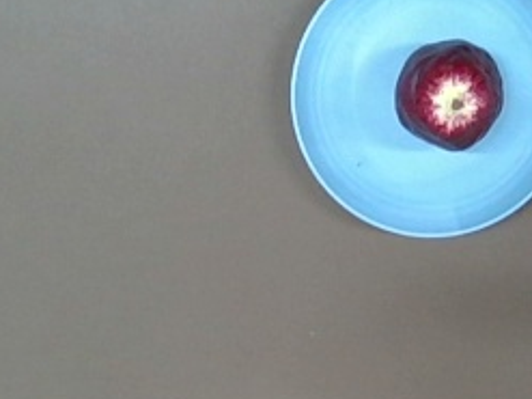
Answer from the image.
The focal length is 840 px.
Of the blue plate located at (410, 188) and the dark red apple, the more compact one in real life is the dark red apple.
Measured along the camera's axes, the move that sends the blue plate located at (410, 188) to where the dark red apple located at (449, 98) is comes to 20mm right, 52mm up and 89mm back.
